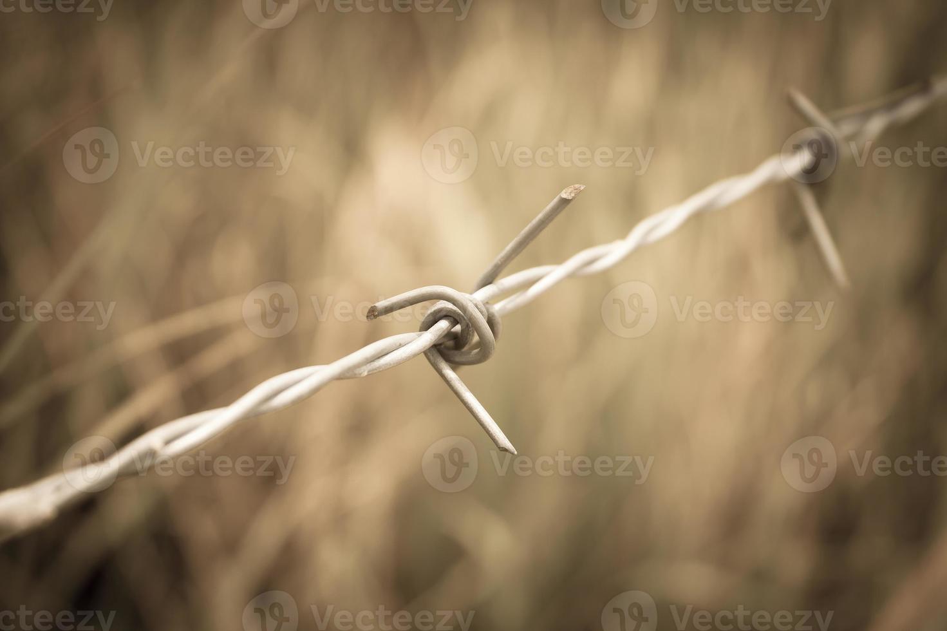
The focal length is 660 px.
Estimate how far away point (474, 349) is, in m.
0.079
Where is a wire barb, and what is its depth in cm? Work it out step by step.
Pixel: (528, 234)
Endpoints: (474, 290), (579, 184)
Size in pixels = √((579 - 474)² + (290 - 184)²) = 149 px
Physical size ≈ 1.7 cm
Depth = focal length × physical size / size in pixels = 660 × 1.7 / 149 = 7.5 cm
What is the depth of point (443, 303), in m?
0.078
